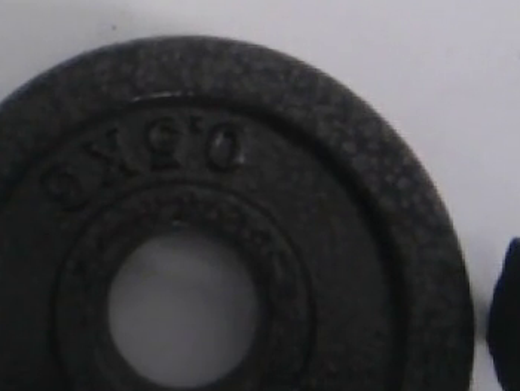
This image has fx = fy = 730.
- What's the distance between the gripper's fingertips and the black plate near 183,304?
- I'd put it at 0.4cm.
